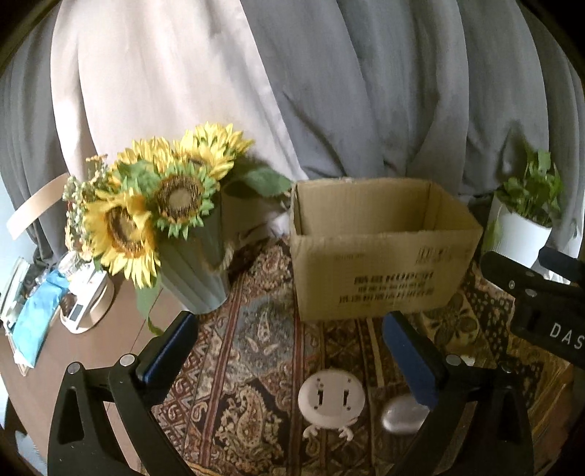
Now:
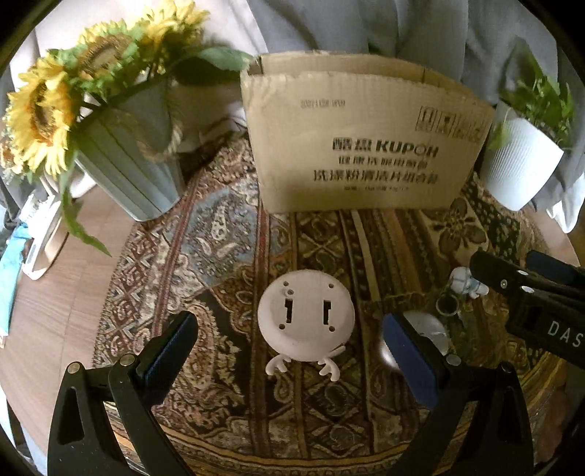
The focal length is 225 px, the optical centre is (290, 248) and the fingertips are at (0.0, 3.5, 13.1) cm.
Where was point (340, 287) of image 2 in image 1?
[355, 380]
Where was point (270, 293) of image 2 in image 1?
[307, 385]
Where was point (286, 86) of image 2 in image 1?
[324, 246]
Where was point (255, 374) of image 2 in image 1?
[293, 437]
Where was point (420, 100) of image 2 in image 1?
[419, 244]
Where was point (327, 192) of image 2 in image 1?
[349, 309]
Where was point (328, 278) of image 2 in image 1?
[347, 375]
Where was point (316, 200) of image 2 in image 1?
[340, 314]
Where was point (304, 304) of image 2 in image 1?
[330, 392]
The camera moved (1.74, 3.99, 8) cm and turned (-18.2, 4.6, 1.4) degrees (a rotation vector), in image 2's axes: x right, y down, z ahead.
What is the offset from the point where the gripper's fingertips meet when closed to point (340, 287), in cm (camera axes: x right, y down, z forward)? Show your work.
Match in image 1: (355, 380)
Lens distortion: too large to triangulate
Depth by eye ≈ 15.9 cm
Right of the camera = (x - centre x) × depth / focal length = (340 - 290) × 15.9 / 225 = 3.5 cm
Down from the camera = (y - centre y) × depth / focal length = (287 - 248) × 15.9 / 225 = 2.8 cm
Offset = (right, down, depth) - fingertips = (3.5, 2.8, 15.9) - (0.0, 3.5, 13.1) = (3.5, -0.7, 2.8) cm
Would closing now pinch that exact spot? no
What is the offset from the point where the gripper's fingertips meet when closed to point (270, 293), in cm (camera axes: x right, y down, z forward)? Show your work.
Match in image 1: (307, 385)
Lens distortion: too large to triangulate
Depth by eye ≈ 15.8 cm
Right of the camera = (x - centre x) × depth / focal length = (270 - 290) × 15.8 / 225 = -1.4 cm
Down from the camera = (y - centre y) × depth / focal length = (293 - 248) × 15.8 / 225 = 3.2 cm
Offset = (right, down, depth) - fingertips = (-1.4, 3.2, 15.8) - (0.0, 3.5, 13.1) = (-1.4, -0.3, 2.7) cm
Would closing now pinch that exact spot? no
